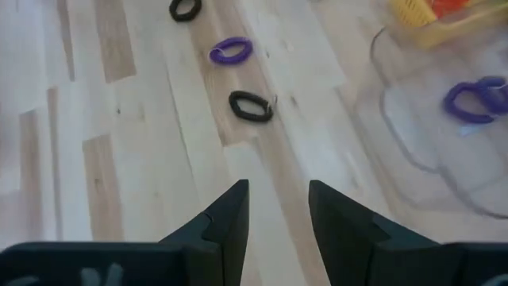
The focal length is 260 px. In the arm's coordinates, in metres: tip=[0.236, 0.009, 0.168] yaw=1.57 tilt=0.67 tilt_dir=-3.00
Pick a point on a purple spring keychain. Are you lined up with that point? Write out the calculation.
Purple spring keychain: at (219, 59)
Spot straight below the gripper: (284, 212)
Error right in the picture ≈ -0.080 m
Error up in the picture ≈ 0.196 m
Picture right, in the arm's axes = (cos(yaw), sin(yaw)) = (cos(1.57), sin(1.57)) = (0.001, 1.000)
Picture up, in the arm's axes = (-sin(yaw), cos(yaw)) = (-1.000, 0.001)
Move = error right × picture right + error up × picture up = -0.080 × (0.001, 1.000) + 0.196 × (-1.000, 0.001) = (-0.196, -0.080) m
Target = tip + move = (0.236, 0.009) + (-0.196, -0.080) = (0.040, -0.071) m
Length of the move = √((-0.196)² + (-0.080)²) = 0.212 m
Lined up (within 0.02 m)? 0.212 ≥ 0.02, so no
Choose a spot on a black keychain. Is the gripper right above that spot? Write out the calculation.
Black keychain: at (239, 95)
Spot straight below the gripper: (284, 212)
Error right in the picture ≈ -0.052 m
Error up in the picture ≈ 0.142 m
Picture right, in the arm's axes = (cos(yaw), sin(yaw)) = (cos(1.57), sin(1.57)) = (0.001, 1.000)
Picture up, in the arm's axes = (-sin(yaw), cos(yaw)) = (-1.000, 0.001)
Move = error right × picture right + error up × picture up = -0.052 × (0.001, 1.000) + 0.142 × (-1.000, 0.001) = (-0.142, -0.052) m
Target = tip + move = (0.236, 0.009) + (-0.142, -0.052) = (0.094, -0.043) m
Length of the move = √((-0.142)² + (-0.052)²) = 0.151 m
Lined up (within 0.02 m)? 0.151 ≥ 0.02, so no
